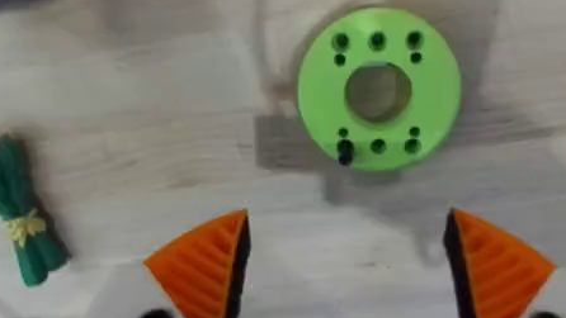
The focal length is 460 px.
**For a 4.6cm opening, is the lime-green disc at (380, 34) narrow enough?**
No.

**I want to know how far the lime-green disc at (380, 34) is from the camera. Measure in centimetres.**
24.5

